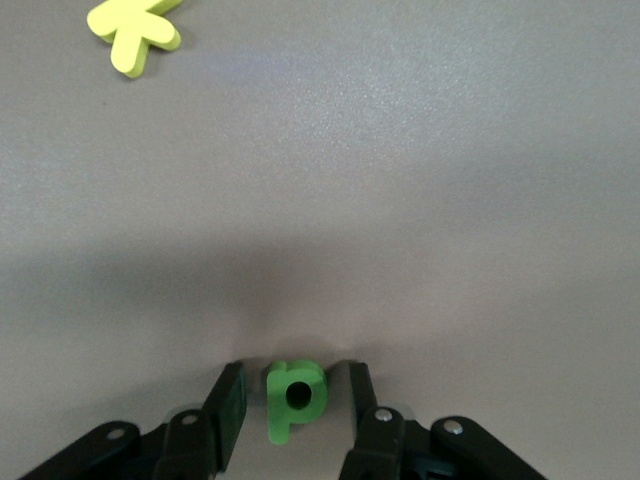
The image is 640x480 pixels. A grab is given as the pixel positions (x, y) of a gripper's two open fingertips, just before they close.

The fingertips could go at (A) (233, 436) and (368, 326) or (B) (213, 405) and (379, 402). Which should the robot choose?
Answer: B

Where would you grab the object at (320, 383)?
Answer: [[241, 400], [351, 399]]

